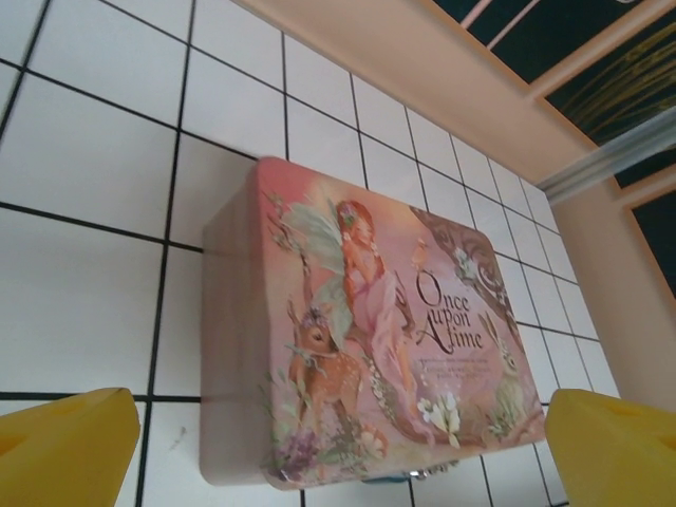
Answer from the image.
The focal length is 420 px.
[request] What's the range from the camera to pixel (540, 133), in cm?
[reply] About 71.9 cm
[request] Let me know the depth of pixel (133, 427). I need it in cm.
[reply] About 9.4 cm
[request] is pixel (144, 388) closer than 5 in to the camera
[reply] No
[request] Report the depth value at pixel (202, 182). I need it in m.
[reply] About 0.316 m
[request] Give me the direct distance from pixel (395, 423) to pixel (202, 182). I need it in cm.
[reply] About 21.8 cm
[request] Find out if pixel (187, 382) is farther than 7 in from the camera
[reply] Yes
